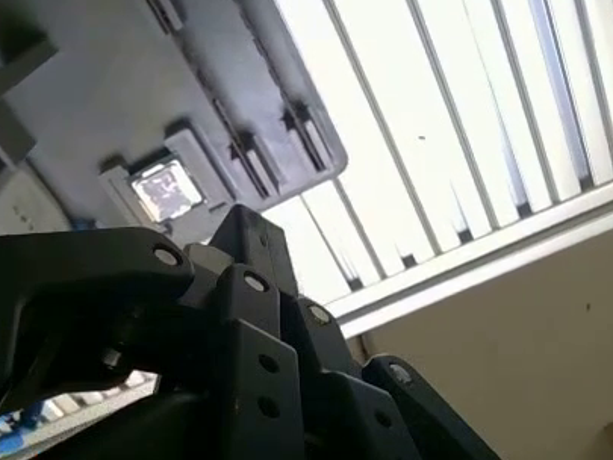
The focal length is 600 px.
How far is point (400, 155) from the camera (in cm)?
36.8
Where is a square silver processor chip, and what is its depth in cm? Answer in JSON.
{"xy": [165, 189], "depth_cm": 36.0}
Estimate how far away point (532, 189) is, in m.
0.38
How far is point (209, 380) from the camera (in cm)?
9.1
